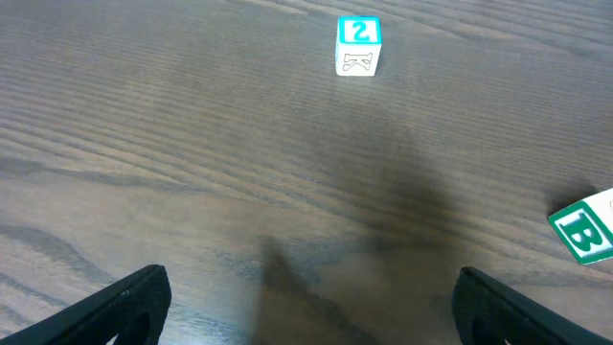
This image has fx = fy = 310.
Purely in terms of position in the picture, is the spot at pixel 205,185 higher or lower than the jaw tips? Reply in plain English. In the picture, the spot at pixel 205,185 appears higher than the jaw tips.
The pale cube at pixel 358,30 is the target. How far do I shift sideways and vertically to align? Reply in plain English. About 3.5 cm right and 6.6 cm up.
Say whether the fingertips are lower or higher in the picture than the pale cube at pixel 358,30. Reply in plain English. The fingertips are lower in the picture.
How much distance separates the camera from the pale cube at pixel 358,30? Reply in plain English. Roughly 21.8 cm.
